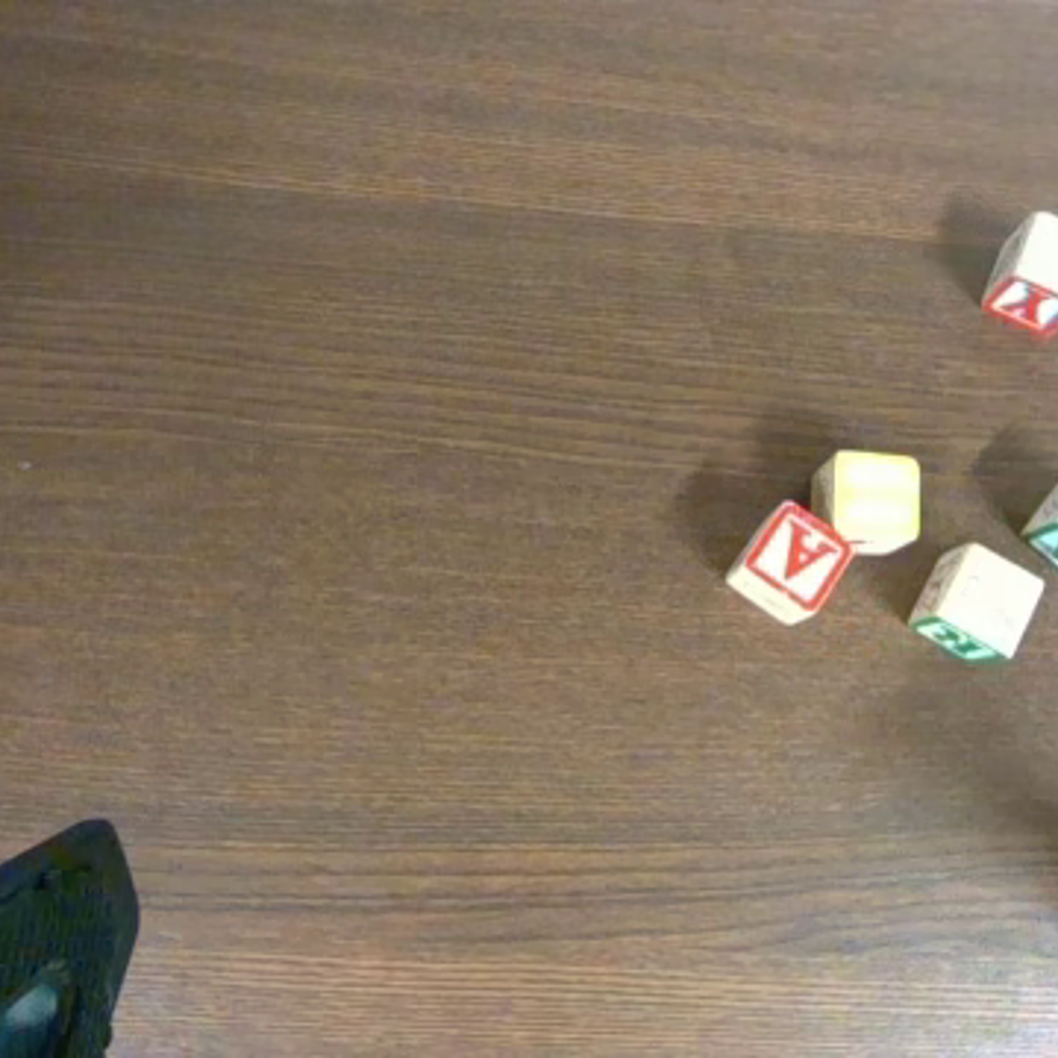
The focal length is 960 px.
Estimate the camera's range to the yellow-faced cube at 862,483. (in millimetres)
It's 336 mm away.

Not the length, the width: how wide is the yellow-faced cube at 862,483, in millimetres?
Maybe 37 mm.

